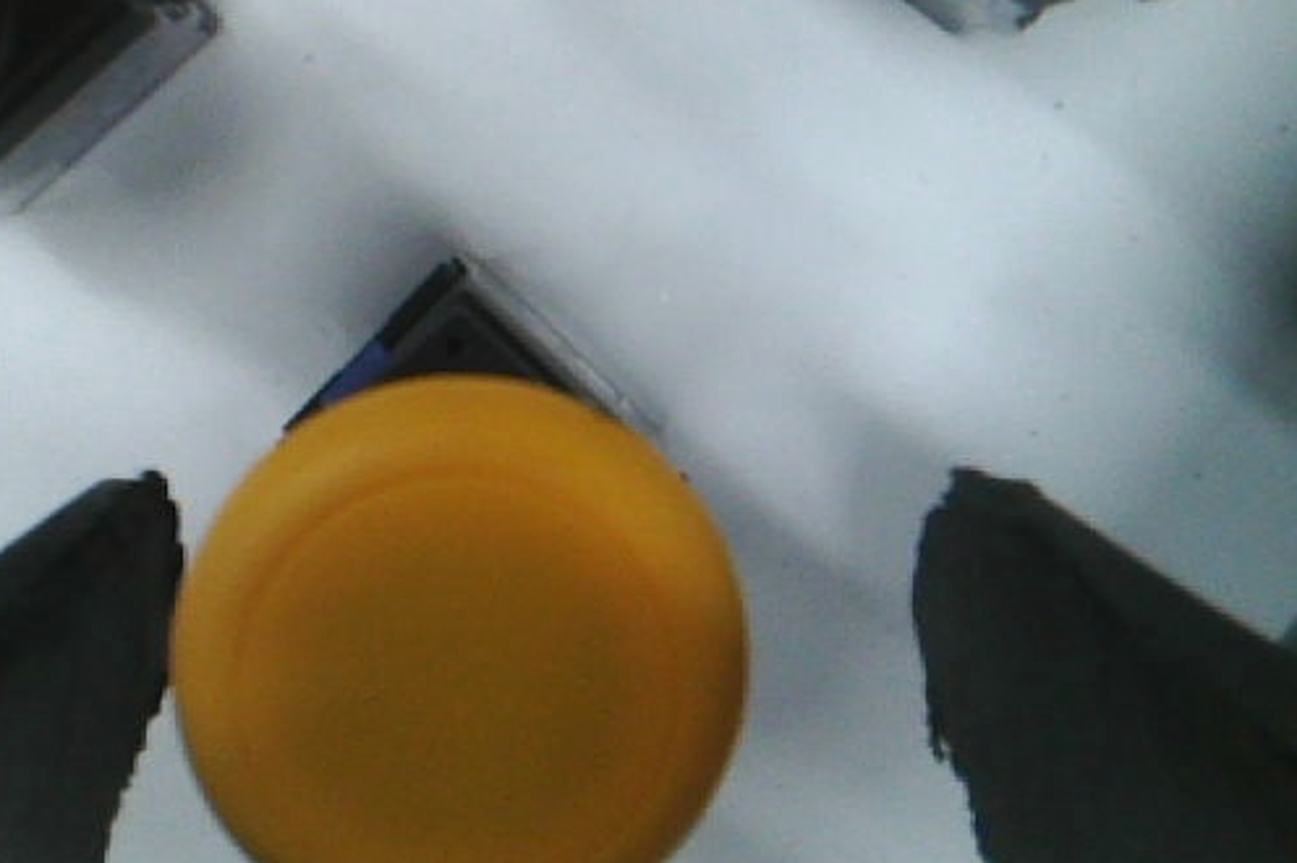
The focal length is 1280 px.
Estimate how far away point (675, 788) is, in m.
0.085
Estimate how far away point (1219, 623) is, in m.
0.085
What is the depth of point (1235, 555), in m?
0.161
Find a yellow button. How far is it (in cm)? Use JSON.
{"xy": [461, 655], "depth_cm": 8.4}
